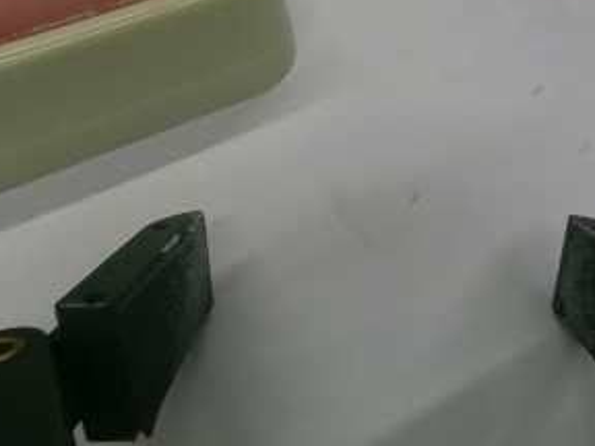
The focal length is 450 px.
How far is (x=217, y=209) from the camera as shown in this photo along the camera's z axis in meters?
0.113

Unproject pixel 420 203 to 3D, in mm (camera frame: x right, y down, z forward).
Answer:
(31, -5, 110)

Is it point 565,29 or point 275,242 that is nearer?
point 275,242

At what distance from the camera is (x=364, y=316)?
9.8 centimetres

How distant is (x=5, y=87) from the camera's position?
0.101m

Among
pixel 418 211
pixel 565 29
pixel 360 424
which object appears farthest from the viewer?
pixel 565 29

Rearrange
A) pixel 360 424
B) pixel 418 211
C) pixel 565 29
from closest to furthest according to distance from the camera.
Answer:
pixel 360 424 < pixel 418 211 < pixel 565 29

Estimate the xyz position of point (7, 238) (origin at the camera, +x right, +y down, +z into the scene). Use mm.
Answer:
(-70, 4, 114)

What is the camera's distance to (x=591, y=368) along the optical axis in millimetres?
89

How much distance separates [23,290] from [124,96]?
51mm

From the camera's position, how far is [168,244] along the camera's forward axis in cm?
7.8

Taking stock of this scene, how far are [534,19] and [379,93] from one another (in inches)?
2.44

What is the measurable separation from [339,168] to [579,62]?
8.3 cm

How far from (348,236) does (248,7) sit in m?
0.060

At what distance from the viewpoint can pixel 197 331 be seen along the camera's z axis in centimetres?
9.4

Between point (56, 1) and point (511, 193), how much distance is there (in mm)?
113

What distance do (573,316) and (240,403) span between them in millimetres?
69

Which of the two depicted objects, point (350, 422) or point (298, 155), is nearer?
point (350, 422)

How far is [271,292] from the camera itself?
0.102 meters

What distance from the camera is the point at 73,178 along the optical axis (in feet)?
0.397

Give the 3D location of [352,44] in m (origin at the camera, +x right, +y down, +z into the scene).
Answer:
(0.017, -0.056, 0.137)

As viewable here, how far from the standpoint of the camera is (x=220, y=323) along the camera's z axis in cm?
10.0
